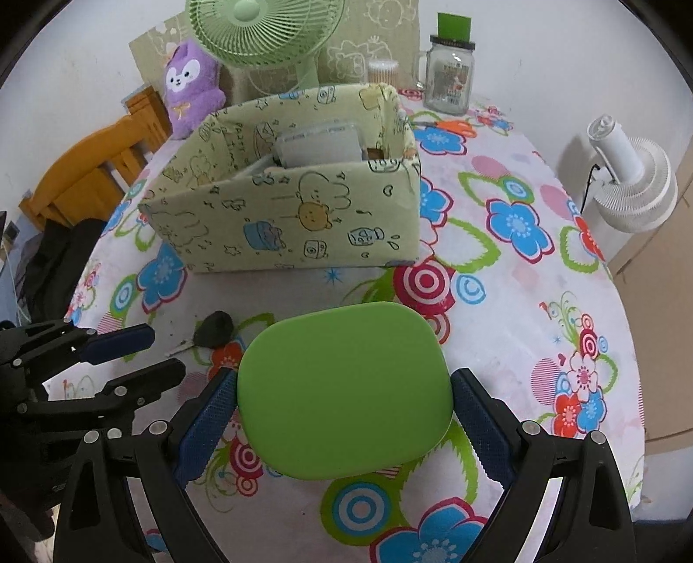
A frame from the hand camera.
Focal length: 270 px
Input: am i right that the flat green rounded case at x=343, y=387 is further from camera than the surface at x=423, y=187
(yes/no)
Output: no
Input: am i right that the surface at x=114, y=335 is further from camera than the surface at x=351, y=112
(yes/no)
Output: no
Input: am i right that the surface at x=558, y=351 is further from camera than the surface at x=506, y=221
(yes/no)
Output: no
